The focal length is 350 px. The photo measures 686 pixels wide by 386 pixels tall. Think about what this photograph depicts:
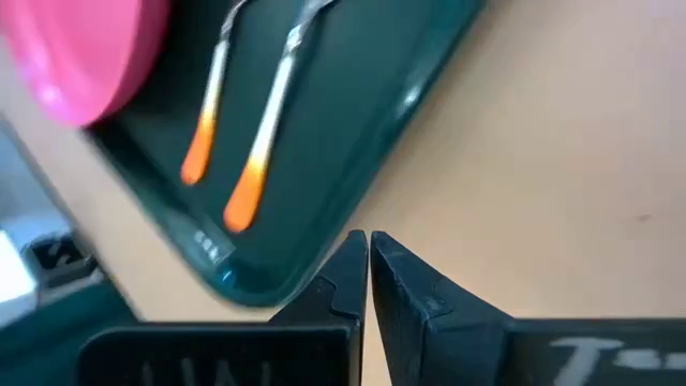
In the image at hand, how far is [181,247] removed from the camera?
0.26 metres

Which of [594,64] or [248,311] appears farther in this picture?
[248,311]

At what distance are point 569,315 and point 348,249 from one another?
111 millimetres

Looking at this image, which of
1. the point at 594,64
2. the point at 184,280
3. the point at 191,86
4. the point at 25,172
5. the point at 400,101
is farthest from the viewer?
the point at 25,172

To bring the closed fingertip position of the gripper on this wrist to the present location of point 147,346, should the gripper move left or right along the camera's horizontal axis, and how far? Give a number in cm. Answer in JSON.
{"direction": "left", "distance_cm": 2.9}

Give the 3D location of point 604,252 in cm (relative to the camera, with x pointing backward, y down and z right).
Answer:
(-13.0, 2.3, 9.9)

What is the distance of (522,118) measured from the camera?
0.13m

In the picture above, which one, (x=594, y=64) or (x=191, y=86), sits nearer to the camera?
(x=594, y=64)

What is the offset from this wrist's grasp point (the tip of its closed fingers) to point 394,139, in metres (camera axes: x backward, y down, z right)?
(-0.052, -0.042, 0.014)

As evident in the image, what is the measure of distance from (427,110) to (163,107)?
0.641ft

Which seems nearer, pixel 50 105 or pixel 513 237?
pixel 513 237

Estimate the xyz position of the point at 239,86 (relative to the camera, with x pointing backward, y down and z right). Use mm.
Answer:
(-208, -63, -61)

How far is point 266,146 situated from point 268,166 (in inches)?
0.52

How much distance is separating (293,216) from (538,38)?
146 millimetres

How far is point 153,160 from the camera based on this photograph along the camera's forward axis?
0.890 ft

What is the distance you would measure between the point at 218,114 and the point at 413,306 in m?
0.20

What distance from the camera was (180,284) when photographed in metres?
0.30

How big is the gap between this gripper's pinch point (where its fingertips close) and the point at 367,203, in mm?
73

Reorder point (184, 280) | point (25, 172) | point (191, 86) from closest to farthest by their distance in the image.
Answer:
point (191, 86) < point (184, 280) < point (25, 172)

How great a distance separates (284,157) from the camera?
20.0 centimetres

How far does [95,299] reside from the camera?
0.37 meters

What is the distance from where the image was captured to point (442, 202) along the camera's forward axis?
0.16 m

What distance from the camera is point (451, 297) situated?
6.6cm

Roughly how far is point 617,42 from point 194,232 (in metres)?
0.26

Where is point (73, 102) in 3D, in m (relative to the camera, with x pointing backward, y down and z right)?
(-0.269, -0.069, -0.208)

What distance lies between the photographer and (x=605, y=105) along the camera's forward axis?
0.394ft

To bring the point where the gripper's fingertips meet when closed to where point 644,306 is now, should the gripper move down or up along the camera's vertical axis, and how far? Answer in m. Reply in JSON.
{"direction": "down", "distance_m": 0.024}
